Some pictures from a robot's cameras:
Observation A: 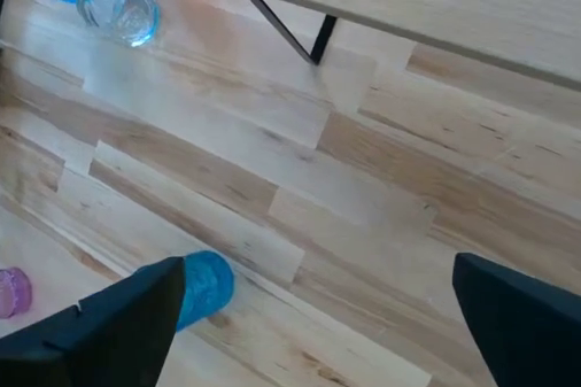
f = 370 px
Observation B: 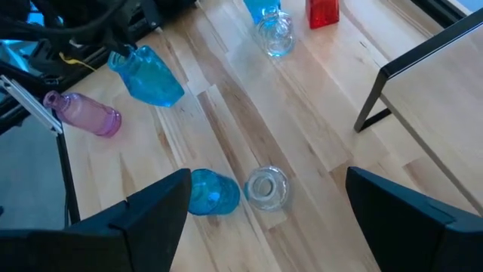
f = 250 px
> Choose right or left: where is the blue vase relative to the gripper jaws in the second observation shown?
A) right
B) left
B
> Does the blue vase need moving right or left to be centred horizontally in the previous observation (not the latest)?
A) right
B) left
A
